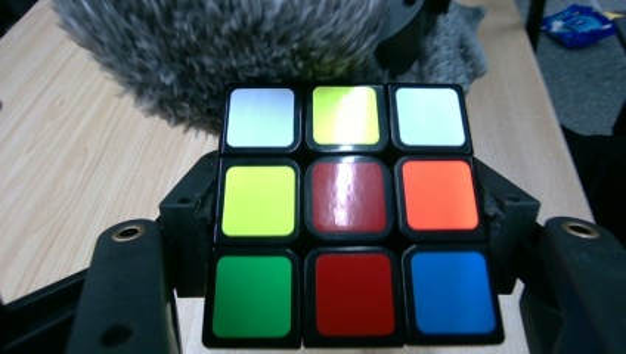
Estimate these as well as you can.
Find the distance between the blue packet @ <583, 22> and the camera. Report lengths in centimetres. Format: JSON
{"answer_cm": 117.0}
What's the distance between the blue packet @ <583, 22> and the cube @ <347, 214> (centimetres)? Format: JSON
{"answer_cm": 158.4}
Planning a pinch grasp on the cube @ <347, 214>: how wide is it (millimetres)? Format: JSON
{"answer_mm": 20}
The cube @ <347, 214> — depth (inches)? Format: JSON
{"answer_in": 2.9}
